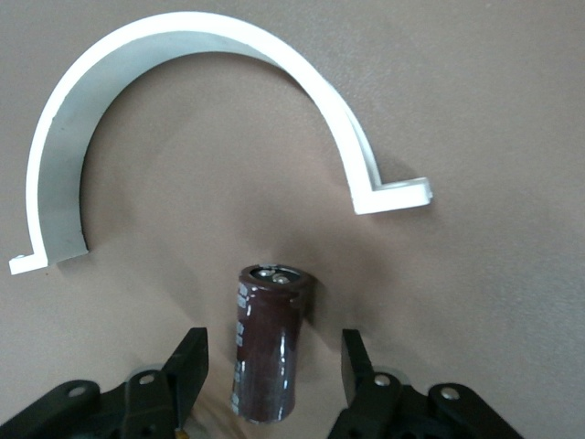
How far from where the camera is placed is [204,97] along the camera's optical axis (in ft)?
0.529

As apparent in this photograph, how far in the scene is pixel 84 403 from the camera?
101mm

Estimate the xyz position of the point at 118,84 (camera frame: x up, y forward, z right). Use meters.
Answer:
(0.065, 0.163, -0.082)

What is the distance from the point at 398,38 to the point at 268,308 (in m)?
0.117

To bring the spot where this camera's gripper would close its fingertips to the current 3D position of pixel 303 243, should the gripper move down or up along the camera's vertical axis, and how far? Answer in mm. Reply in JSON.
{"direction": "up", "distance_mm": 53}

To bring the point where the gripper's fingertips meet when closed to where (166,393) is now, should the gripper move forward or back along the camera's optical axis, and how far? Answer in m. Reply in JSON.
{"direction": "back", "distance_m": 0.060}

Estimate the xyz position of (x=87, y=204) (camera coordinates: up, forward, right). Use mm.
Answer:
(10, 187, -111)

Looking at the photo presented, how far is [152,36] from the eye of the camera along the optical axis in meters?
0.140

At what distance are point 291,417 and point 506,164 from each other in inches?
5.96

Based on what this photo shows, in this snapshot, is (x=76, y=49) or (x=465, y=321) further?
(x=76, y=49)

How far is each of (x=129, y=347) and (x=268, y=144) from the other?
0.448ft

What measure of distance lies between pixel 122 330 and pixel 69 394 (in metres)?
0.096

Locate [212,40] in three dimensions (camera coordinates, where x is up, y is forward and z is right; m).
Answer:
(0.074, 0.142, -0.033)

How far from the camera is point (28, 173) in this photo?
0.529ft

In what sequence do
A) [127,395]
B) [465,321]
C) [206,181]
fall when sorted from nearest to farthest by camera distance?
1. [127,395]
2. [465,321]
3. [206,181]

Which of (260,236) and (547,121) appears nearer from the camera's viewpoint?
(547,121)

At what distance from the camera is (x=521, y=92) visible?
13.0 cm

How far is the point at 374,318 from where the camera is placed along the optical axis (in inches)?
6.18

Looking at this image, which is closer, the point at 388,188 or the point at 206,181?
the point at 388,188

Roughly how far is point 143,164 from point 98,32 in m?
0.067

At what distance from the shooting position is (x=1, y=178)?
200 mm

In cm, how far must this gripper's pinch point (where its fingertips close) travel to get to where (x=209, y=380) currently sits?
4.5

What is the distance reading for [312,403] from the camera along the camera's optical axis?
0.172 meters

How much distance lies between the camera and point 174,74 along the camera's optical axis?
163 mm

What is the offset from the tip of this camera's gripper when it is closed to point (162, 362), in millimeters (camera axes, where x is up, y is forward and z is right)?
(-13, 27, -62)

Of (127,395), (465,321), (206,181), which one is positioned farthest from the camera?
(206,181)
